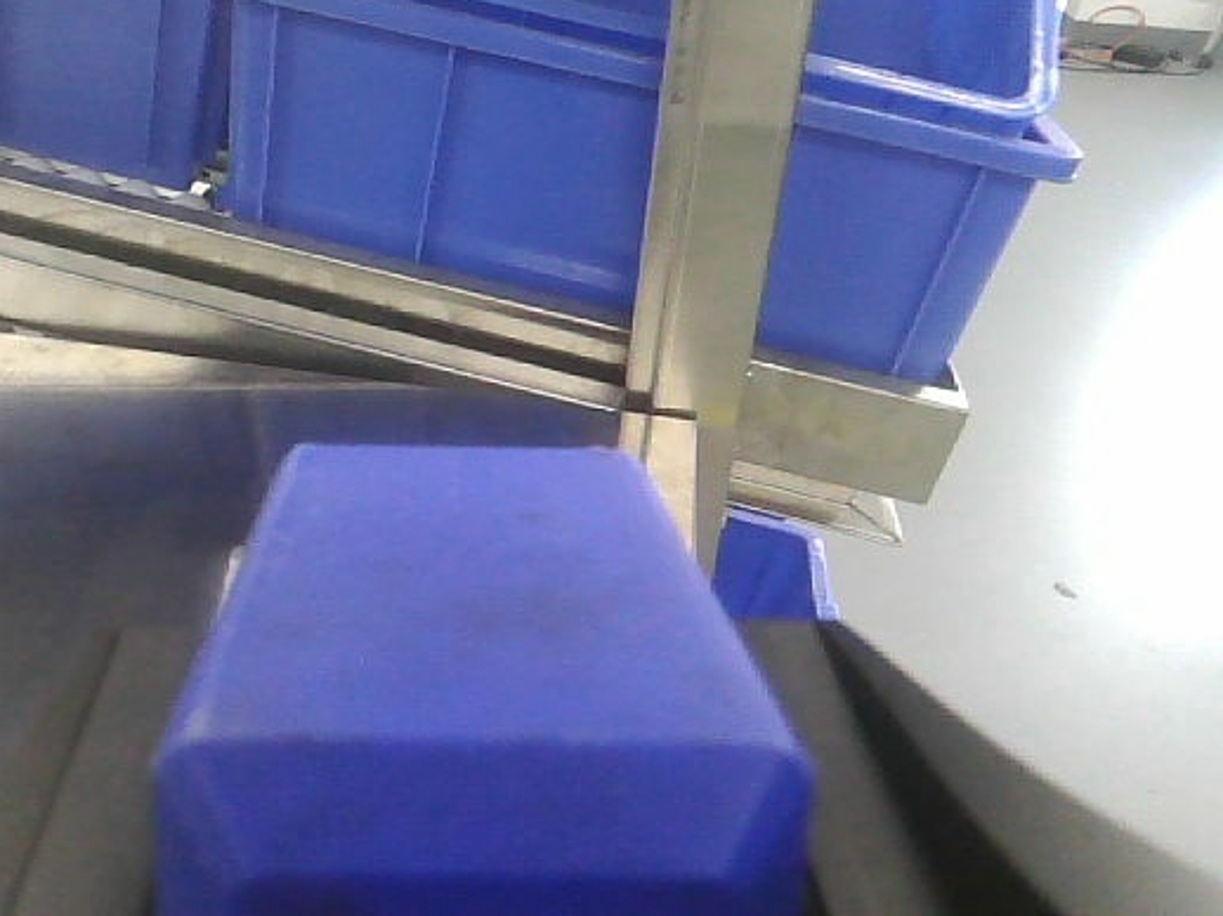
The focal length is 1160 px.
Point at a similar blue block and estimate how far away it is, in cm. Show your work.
Position in the image: (480, 749)
Endpoints: (173, 720), (782, 720)
Size in pixels = 782 − 173 = 609 px
Actual size ≈ 4.0 cm
Depth = focal length × actual size ÷ size in pixels = 1160 × 4.0 ÷ 609 = 7.6 cm
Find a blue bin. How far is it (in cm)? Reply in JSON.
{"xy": [20, 1], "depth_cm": 71.1}
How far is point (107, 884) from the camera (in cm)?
7.8
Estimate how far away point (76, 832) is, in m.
0.083
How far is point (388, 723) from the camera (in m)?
0.075
